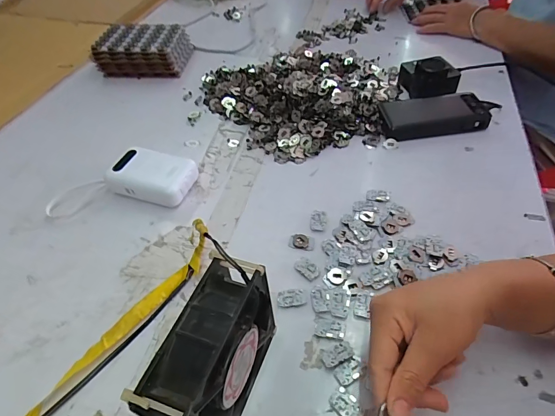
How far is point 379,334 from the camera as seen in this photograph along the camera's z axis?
0.891 ft

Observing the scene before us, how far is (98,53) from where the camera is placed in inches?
27.47

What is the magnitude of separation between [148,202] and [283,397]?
296 millimetres

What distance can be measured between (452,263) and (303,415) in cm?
22.1

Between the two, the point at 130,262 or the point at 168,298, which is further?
the point at 130,262

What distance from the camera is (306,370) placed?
0.337 metres

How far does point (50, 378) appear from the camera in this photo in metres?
0.354

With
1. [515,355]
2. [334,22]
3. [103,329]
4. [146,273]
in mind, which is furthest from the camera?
[334,22]

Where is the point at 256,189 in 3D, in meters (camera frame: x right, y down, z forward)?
(-0.027, -0.024, 0.496)

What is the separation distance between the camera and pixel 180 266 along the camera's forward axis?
427 mm

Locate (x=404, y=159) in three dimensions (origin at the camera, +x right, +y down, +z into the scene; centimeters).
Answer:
(17.8, -6.7, 51.2)

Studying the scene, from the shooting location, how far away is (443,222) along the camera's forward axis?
435 millimetres

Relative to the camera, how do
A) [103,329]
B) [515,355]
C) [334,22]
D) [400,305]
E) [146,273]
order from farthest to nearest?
1. [334,22]
2. [146,273]
3. [103,329]
4. [515,355]
5. [400,305]

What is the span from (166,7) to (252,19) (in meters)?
0.285

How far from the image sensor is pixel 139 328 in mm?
373

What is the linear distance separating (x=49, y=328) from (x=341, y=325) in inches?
11.73

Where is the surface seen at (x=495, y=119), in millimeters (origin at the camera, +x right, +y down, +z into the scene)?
(338, -137, 561)

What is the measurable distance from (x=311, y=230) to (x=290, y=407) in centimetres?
19.3

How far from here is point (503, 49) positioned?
709 mm

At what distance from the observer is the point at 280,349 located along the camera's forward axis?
0.351m

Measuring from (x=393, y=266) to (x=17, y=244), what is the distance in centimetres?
45.0

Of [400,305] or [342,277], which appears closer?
[400,305]

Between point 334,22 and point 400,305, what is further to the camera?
point 334,22
